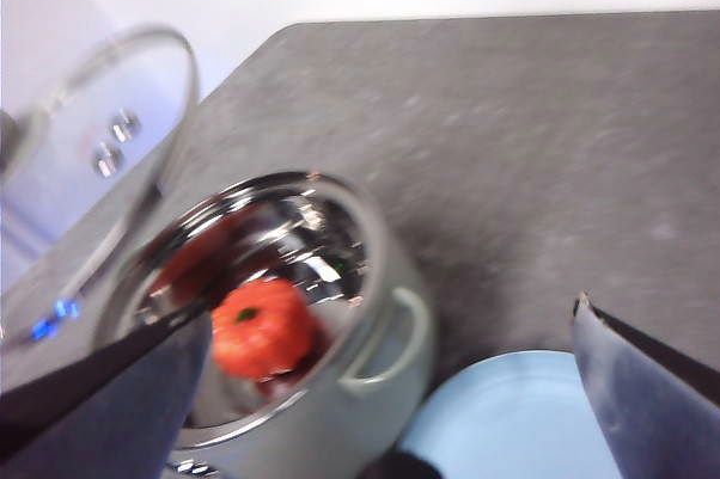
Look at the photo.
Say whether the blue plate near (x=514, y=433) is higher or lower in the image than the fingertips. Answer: lower
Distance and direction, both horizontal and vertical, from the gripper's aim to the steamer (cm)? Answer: left by 0.9 / down by 17.9
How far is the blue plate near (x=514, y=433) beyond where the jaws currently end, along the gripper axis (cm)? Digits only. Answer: 18.8
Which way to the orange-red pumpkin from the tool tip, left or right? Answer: left
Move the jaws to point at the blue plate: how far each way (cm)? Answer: right by 8.8 / down by 21.7
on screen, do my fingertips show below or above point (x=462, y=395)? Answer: above
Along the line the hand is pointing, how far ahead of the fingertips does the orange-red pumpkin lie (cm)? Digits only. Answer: 22.4
